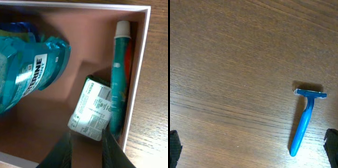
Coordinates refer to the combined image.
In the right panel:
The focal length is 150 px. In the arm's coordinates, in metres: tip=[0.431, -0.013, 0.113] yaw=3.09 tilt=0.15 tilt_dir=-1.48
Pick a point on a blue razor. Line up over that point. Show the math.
Blue razor: at (305, 118)
Spot straight below the gripper: (255, 82)
Error right in the image ~ 0.071 m
Error up in the image ~ -0.047 m
Image right, in the arm's axes = (cos(yaw), sin(yaw)) = (cos(3.09), sin(3.09)) = (-0.999, 0.052)
Image up, in the arm's axes = (-sin(yaw), cos(yaw)) = (-0.052, -0.999)
Move = error right * image right + error up * image up = 0.071 * (-0.999, 0.052) + (-0.047) * (-0.052, -0.999) = (-0.068, 0.051) m
New position = tip + move = (0.431, -0.013) + (-0.068, 0.051) = (0.363, 0.038) m
Distance to move = sqrt((-0.068)**2 + 0.051**2) = 0.085 m
Lined up before moving (within 0.02 m)? 0.085 >= 0.02, so no
